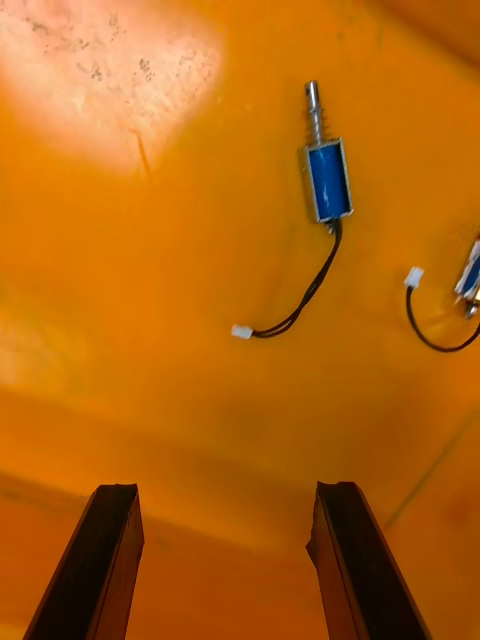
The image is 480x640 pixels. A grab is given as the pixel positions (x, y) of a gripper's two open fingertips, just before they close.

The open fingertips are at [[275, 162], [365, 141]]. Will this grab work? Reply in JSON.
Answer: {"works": true}

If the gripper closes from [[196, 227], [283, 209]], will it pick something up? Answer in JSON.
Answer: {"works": false, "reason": "misses"}

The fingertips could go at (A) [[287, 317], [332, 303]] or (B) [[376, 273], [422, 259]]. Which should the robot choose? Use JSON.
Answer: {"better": "B", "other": "misses"}

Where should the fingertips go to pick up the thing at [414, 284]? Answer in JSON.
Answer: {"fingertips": [[372, 306], [430, 288]]}

